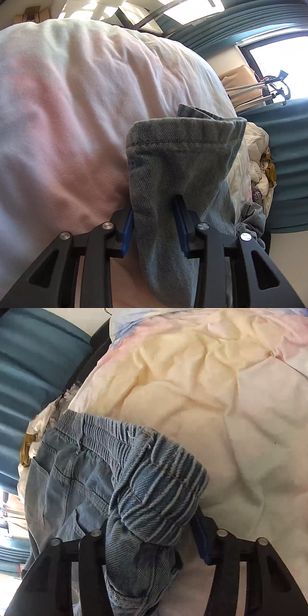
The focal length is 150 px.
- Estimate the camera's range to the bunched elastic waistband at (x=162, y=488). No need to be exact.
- ~0.08 metres
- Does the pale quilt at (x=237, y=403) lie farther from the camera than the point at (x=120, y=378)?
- No
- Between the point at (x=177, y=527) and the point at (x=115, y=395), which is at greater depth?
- The point at (x=115, y=395)
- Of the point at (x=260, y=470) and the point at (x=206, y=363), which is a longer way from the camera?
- The point at (x=206, y=363)
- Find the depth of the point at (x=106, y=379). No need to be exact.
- ~0.24 metres
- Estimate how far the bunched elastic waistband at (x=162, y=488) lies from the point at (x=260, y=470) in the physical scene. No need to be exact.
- ~0.07 metres
